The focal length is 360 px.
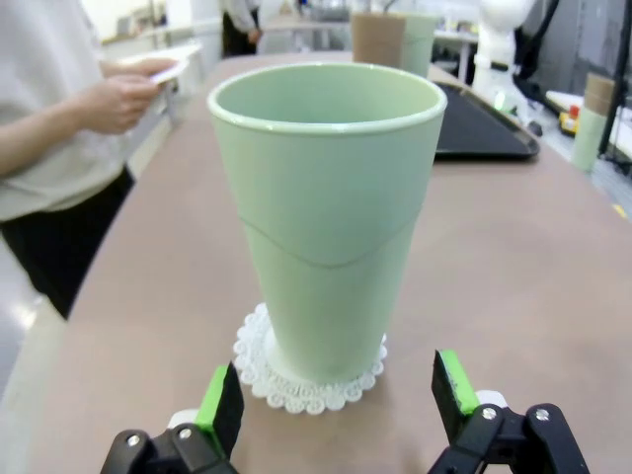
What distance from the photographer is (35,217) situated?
0.446 meters

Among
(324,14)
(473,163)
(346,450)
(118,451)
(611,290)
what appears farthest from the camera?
(324,14)

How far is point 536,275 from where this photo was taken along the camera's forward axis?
266 millimetres

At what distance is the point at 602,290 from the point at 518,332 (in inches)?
4.53

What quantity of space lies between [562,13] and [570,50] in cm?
41.4

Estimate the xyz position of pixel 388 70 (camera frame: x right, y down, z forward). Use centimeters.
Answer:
(3.2, -7.7, 14.6)

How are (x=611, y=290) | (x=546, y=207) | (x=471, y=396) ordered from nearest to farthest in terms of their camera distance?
(x=471, y=396) < (x=611, y=290) < (x=546, y=207)

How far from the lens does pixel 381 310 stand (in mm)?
165

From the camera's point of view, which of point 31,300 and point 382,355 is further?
point 31,300

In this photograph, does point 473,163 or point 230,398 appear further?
point 473,163

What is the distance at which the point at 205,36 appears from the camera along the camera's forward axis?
3376 mm

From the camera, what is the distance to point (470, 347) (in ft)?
0.719

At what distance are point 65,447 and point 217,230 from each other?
22.3 centimetres

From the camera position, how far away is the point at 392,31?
0.448 metres

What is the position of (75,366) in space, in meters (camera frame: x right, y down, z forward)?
(-0.171, 0.088, 0.206)

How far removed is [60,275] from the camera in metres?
0.523

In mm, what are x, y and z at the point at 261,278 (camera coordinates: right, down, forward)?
(-24, 16, 157)

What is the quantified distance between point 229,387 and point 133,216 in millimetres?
282

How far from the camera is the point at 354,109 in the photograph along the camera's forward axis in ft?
0.535

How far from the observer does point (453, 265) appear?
27.9 centimetres

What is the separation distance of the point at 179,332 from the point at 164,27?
4030mm

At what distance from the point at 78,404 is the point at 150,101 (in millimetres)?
412

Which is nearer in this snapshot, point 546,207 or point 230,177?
point 230,177
